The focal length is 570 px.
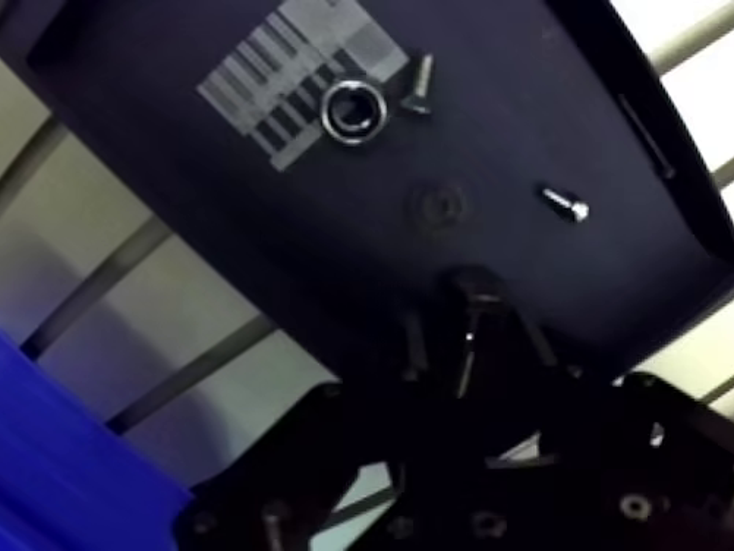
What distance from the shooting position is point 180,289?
190 mm

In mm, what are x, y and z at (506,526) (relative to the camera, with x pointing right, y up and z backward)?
(22, -40, -81)

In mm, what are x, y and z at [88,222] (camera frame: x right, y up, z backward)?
(-96, 19, -177)

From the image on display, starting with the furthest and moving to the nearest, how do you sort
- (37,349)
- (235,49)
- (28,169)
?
1. (37,349)
2. (28,169)
3. (235,49)

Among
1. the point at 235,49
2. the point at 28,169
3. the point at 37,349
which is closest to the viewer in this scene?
the point at 235,49

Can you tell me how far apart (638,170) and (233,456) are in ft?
0.633

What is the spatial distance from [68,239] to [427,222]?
12.5 centimetres

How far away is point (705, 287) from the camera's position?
166 mm

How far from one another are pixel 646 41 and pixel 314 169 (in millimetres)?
112

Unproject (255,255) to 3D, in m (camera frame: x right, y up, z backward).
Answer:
(-0.034, 0.006, -0.172)

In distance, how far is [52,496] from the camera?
174 mm

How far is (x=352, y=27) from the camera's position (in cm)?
14.4

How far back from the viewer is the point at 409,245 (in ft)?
0.575

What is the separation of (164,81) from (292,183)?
49 millimetres

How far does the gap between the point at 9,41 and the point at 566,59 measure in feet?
0.512

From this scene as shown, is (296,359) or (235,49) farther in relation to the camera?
(296,359)

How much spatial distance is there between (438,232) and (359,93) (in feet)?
0.168

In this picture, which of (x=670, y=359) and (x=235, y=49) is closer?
(x=235, y=49)

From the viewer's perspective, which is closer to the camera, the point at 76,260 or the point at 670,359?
the point at 76,260

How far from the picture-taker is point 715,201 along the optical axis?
0.145m

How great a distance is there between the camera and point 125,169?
137 mm

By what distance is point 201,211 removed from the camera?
161 millimetres

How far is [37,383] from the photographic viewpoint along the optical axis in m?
0.200
